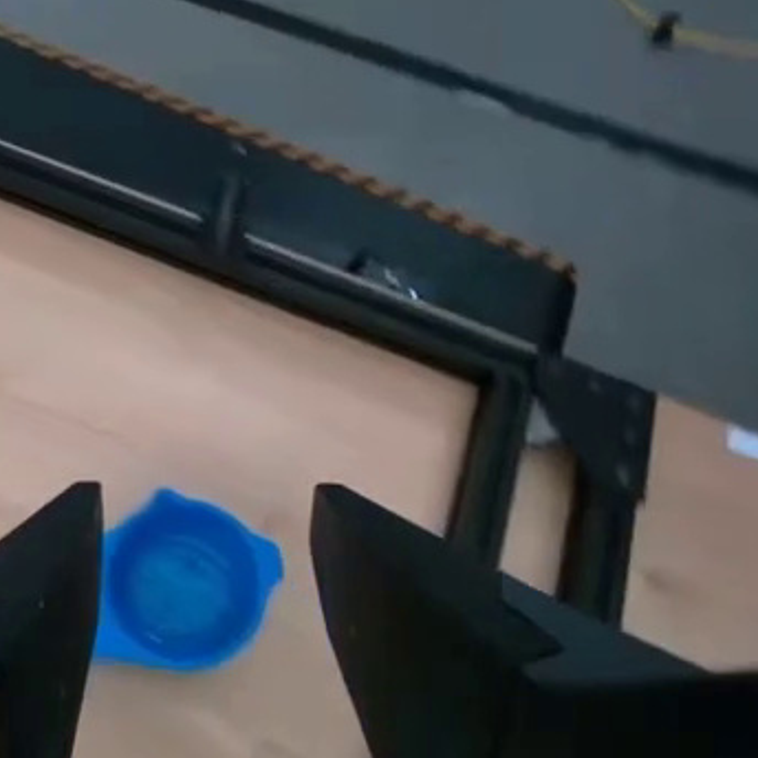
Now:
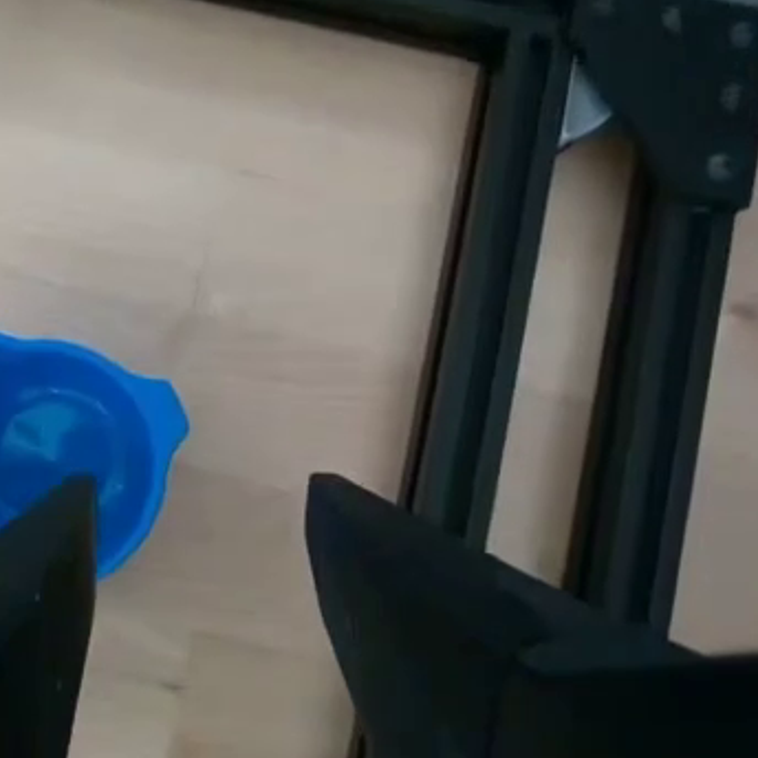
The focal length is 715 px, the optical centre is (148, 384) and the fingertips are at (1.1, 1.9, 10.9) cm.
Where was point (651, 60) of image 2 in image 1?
[583, 407]
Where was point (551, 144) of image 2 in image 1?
[521, 443]
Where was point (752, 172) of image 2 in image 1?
[644, 480]
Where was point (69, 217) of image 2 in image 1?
[209, 432]
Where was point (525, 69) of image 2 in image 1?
[505, 394]
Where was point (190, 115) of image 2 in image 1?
[292, 384]
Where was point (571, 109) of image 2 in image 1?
[533, 423]
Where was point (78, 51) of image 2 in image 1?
[224, 333]
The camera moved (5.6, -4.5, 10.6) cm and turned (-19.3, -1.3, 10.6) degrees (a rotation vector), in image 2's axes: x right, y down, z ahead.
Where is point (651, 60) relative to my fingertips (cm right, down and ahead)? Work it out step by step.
Match in image 1: (583, 407)
Lens distortion: small
With the camera's turn undone = (583, 407) rotated by (19.3, 1.3, -10.6) degrees = (610, 67)
Shift in x = 610 - 651 = -41 px
Pixels from centre = 610 - 148 = 462 px
Depth = (focal length * move right - pixels from centre * move ahead) / shift = (715 * 5.6 - 462 * 10.6) / (-41) = (4004 - 4897.2) / (-41) = -893.2 / (-41) = 21.8 cm
Right of the camera ~ 15.6 cm
Down from the camera ~ -10.0 cm
Offset = (right, down, depth) - fingertips = (15.6, -10.0, 21.8) - (1.1, 1.9, 10.9) = (14.5, -11.9, 10.9) cm
Between the fingers? no
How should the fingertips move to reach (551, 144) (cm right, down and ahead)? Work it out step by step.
Match in image 1: (521, 443)
Lens distortion: small, but the point shifts too little to triangulate reliably
Estimated depth ~ 21.8 cm
Right of the camera ~ 12.5 cm
Down from the camera ~ -7.4 cm
Offset = (right, down, depth) - fingertips = (12.5, -7.4, 21.8) - (1.1, 1.9, 10.9) = (11.4, -9.3, 10.9) cm
Between the fingers? no
